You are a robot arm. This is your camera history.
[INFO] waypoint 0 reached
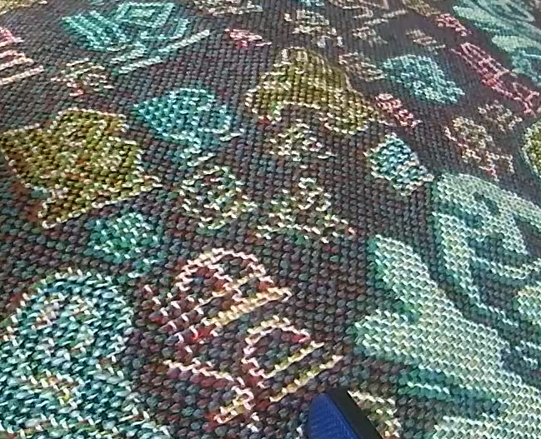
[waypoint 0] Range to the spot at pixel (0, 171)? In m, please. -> 0.149 m
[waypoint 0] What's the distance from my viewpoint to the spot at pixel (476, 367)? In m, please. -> 0.139 m
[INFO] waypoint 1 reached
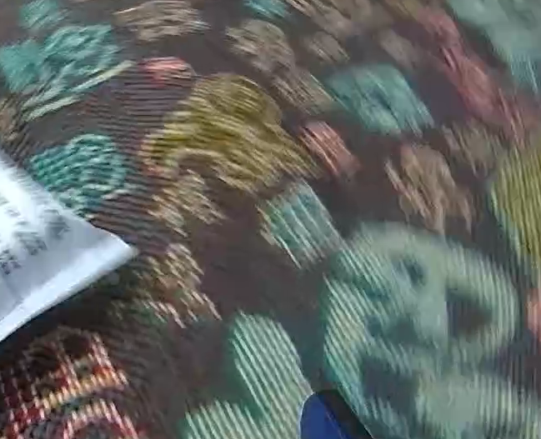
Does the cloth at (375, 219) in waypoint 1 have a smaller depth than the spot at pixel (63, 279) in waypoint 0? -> no
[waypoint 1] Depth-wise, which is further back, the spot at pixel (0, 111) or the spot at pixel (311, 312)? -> the spot at pixel (0, 111)
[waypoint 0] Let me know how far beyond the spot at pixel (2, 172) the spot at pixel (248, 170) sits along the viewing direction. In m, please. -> 0.024 m
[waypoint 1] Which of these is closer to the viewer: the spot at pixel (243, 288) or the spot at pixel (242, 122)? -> the spot at pixel (243, 288)
